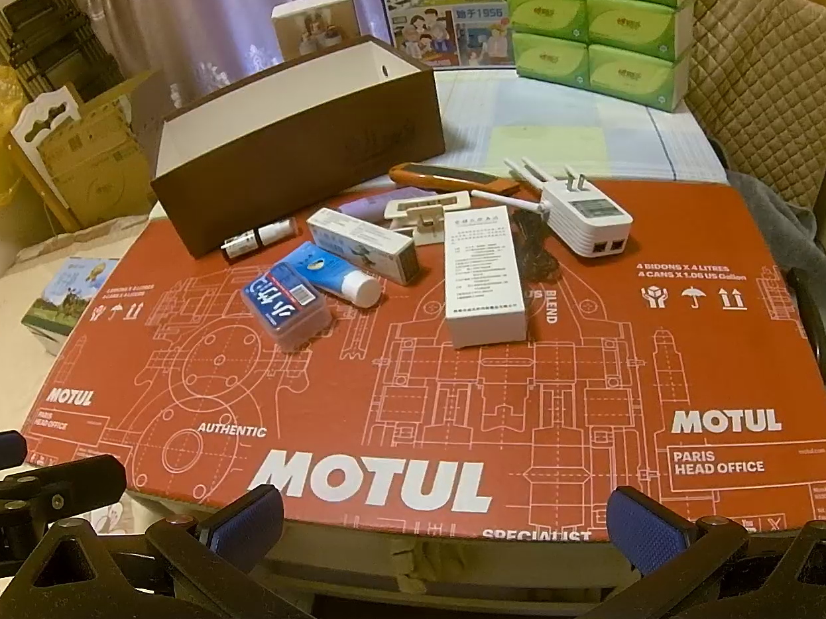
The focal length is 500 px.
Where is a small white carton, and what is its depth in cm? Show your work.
Pixel: (484, 293)
Edges: (445, 280), (517, 272)
Span in pixels = sqrt((517 - 445)^2 + (280 - 272)^2) = 72 px
Actual span ≈ 5.8 cm
Depth = focal length * actual span / span in pixels = 500 * 5.8 / 72 = 40.3 cm
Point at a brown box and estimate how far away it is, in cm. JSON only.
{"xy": [293, 135], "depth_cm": 47.8}
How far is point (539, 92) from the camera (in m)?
0.664
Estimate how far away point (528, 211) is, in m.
0.455
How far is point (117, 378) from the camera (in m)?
0.433
